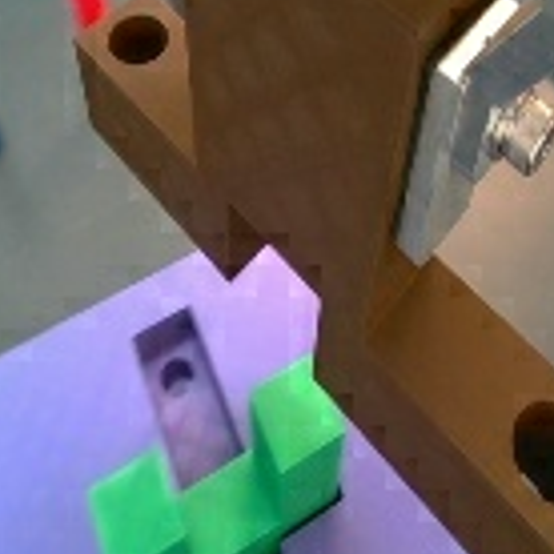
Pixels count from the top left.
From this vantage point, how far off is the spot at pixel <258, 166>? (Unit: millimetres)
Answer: 162 mm
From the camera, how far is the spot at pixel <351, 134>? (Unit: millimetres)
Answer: 130 mm
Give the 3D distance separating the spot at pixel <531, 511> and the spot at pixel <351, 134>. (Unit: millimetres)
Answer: 80 mm
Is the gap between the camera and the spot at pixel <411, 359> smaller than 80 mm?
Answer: no
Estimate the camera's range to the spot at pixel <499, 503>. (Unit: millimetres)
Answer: 152 mm
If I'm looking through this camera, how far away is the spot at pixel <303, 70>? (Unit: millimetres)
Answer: 132 mm
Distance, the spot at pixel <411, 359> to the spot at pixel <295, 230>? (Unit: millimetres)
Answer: 39 mm
